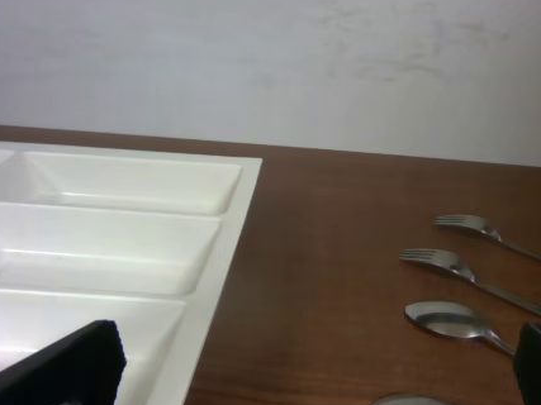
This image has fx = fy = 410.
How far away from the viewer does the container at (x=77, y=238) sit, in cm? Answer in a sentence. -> The container at (x=77, y=238) has a depth from the camera of 39.0 centimetres.
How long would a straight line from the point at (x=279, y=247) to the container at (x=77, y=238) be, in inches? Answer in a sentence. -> From the point at (x=279, y=247) to the container at (x=77, y=238) it is 7.2 inches.
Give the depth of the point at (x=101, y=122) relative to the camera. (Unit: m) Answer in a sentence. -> Seen from the camera, the point at (x=101, y=122) lies at a depth of 0.650 metres.
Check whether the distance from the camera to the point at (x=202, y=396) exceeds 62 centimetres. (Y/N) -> N.
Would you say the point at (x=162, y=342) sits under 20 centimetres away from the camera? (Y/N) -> N.
